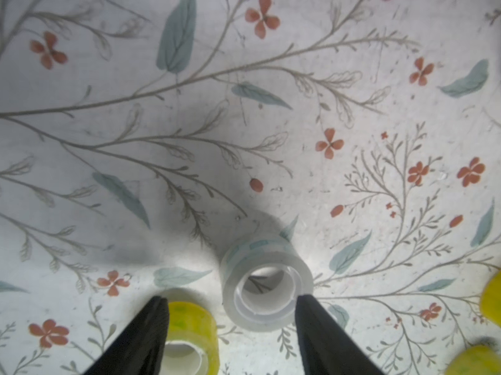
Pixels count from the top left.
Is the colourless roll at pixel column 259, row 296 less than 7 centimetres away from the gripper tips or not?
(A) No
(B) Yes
B
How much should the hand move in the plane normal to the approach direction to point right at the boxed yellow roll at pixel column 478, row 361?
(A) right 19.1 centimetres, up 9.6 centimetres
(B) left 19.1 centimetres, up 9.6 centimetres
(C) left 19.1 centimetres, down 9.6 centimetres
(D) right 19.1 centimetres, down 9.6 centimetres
D
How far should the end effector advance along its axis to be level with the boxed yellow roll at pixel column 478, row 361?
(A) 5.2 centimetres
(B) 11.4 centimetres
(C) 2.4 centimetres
C
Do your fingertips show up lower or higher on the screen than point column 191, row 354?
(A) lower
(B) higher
B
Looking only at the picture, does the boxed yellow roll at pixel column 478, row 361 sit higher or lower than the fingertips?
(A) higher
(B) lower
B
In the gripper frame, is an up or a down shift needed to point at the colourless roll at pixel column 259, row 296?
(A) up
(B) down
B
